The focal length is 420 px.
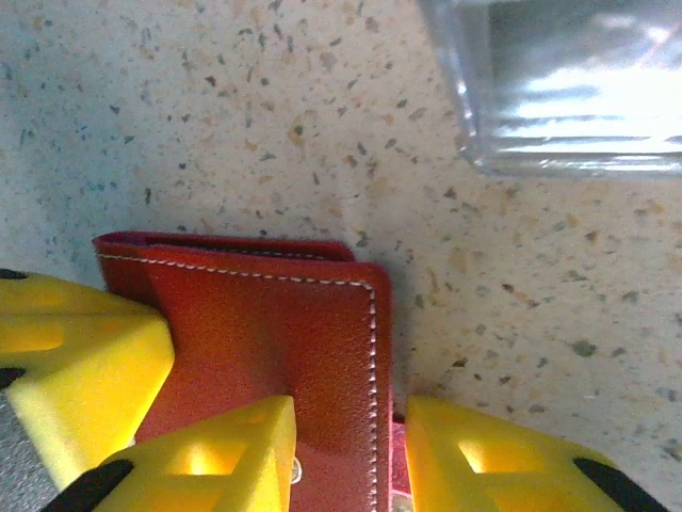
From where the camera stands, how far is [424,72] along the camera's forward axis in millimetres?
72

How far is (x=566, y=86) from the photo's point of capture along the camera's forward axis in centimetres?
6.4

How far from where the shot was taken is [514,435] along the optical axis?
7.0cm

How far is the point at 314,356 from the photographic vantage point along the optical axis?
90 millimetres

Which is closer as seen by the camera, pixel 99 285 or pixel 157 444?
pixel 157 444

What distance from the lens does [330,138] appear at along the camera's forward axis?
8.2 cm

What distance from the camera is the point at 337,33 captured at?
7.5 centimetres

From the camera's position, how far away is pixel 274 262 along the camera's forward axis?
0.284ft

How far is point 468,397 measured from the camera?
0.09 meters

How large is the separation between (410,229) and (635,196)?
0.04 metres

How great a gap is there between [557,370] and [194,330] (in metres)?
0.08

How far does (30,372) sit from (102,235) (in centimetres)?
4.8

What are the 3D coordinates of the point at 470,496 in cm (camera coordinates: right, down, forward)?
(1.7, 3.1, 5.5)

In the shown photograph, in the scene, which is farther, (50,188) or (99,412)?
(50,188)

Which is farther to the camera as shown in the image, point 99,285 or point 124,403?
point 99,285

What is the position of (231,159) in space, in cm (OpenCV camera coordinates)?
(-2.5, -2.3, 9.3)

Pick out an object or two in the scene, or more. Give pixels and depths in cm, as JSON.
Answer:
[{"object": "shiny tray", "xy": [565, 96], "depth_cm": 6.5}]

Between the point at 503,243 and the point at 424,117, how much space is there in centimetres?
2.7
